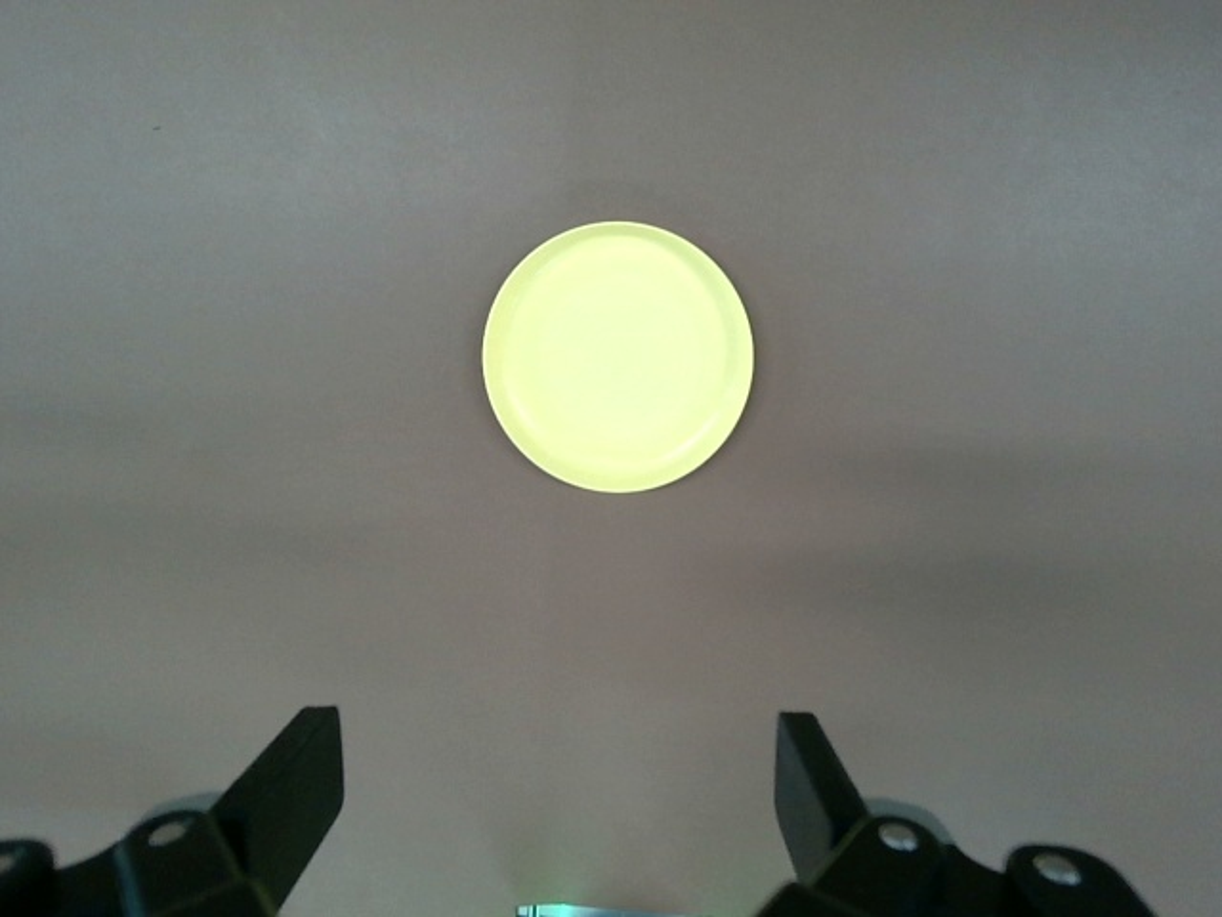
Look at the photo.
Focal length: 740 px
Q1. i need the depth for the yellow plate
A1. By my estimate, the yellow plate is 20.3 inches from the camera.

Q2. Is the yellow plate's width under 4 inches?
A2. No

